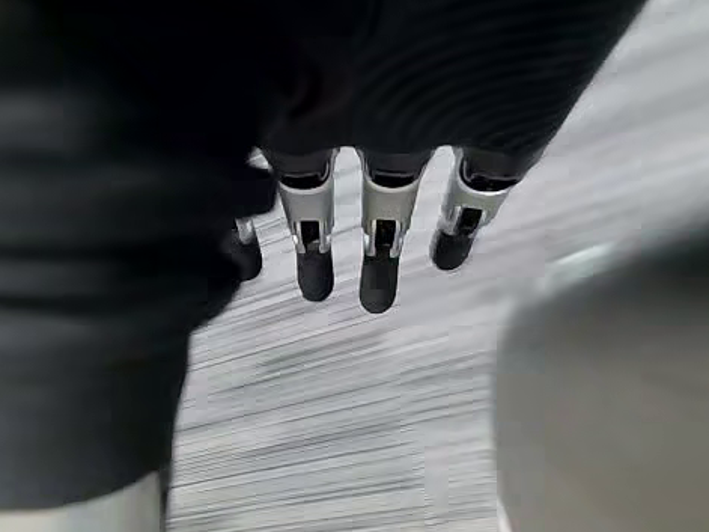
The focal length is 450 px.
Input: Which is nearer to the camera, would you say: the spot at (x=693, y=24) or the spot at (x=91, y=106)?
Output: The spot at (x=91, y=106)
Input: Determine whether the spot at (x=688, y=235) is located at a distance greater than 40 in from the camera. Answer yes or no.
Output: No
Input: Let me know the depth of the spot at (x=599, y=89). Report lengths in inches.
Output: 22.9 in
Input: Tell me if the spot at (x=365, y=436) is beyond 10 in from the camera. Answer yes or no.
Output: Yes
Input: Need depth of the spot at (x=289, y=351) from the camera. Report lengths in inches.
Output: 25.2 in
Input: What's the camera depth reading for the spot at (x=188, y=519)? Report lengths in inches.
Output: 24.7 in
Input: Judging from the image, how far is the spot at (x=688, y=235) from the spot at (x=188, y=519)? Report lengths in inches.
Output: 28.0 in
